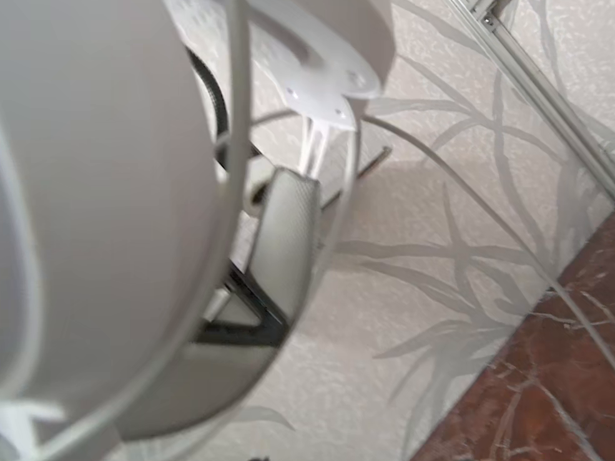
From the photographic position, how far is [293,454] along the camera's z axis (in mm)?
655

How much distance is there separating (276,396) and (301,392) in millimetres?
39

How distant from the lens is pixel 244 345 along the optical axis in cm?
24.1

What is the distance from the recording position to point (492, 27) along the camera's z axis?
2.318 ft

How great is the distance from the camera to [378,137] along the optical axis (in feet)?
2.31

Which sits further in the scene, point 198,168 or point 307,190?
point 307,190

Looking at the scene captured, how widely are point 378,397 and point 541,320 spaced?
0.28m

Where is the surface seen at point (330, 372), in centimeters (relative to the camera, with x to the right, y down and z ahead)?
(4.1, 21.2, 67.0)

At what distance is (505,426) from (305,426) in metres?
0.31

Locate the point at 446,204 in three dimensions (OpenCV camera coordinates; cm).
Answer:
(24.3, -4.1, 70.6)

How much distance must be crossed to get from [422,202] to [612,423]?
41.5 centimetres

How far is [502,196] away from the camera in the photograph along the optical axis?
71.3cm

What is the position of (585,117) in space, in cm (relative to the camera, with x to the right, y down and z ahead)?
(48.8, -18.6, 68.8)

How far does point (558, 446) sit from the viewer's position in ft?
1.28

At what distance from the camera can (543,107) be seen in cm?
71.5

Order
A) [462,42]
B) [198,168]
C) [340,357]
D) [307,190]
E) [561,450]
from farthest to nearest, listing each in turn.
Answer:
1. [462,42]
2. [340,357]
3. [561,450]
4. [307,190]
5. [198,168]

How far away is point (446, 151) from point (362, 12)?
26.30 inches

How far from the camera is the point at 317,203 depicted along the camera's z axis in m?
0.23

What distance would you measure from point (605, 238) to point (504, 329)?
8.28 inches

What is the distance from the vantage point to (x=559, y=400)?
0.44 m

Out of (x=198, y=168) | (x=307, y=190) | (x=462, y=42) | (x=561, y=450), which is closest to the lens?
(x=198, y=168)

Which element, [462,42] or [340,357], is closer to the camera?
[340,357]

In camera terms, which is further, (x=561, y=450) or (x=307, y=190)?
(x=561, y=450)
